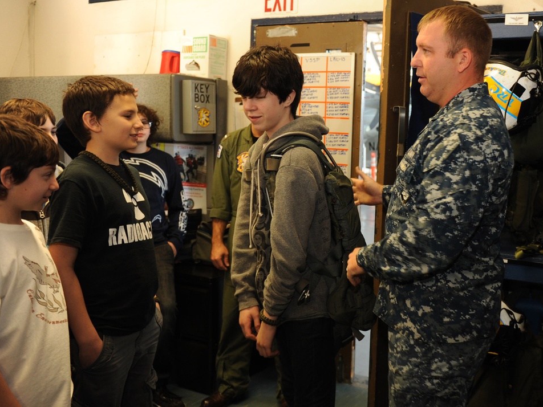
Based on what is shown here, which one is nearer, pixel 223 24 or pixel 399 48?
pixel 399 48

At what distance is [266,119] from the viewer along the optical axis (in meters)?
1.78

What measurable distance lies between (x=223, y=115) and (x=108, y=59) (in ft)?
3.96

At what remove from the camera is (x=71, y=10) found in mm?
4292

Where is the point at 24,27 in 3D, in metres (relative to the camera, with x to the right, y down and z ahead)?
(-2.09, -1.49, 4.50)

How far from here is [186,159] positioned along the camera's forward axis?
11.9ft

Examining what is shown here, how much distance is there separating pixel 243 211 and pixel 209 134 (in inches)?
65.3

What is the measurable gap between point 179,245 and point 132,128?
4.22 feet

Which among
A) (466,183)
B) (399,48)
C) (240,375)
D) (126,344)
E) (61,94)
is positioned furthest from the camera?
(61,94)

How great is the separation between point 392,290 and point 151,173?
66.6 inches

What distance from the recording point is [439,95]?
166cm

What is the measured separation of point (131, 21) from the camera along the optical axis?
13.1 ft

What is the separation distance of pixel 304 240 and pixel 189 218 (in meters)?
1.92

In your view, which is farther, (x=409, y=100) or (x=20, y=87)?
(x=20, y=87)

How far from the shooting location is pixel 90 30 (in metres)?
4.21

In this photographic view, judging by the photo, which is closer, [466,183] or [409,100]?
[466,183]

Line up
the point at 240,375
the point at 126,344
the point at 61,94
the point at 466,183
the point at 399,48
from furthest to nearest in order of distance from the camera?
1. the point at 61,94
2. the point at 240,375
3. the point at 399,48
4. the point at 126,344
5. the point at 466,183

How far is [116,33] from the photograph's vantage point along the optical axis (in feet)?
13.4

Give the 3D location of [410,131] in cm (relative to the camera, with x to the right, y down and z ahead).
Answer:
(60, -31, 227)

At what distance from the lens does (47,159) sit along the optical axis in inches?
55.2

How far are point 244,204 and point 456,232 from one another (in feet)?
2.57

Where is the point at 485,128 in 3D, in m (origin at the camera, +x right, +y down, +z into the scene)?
(0.59, -0.21, 1.46)

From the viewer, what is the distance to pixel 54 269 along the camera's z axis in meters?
1.44
